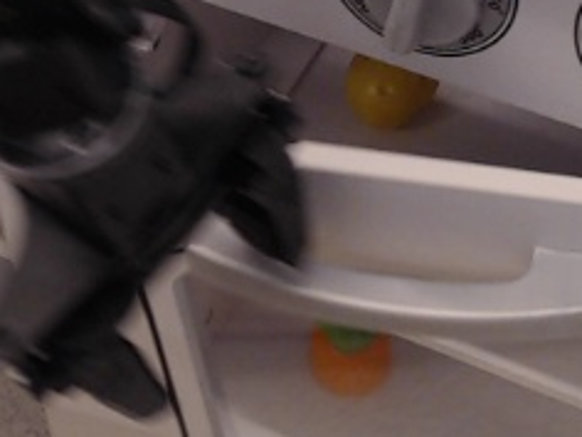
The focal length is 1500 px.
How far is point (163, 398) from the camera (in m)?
0.411
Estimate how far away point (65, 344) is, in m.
0.377
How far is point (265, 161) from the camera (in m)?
0.393
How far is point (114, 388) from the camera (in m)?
0.387
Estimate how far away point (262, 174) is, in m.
0.393
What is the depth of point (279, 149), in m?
0.394
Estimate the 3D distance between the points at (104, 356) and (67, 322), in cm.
1.3
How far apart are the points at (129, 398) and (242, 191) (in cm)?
6.4
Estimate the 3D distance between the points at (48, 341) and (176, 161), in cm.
5.6
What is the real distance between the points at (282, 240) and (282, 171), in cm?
3.1
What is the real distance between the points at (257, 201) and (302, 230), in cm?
2.3
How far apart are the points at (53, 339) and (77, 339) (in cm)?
0.6
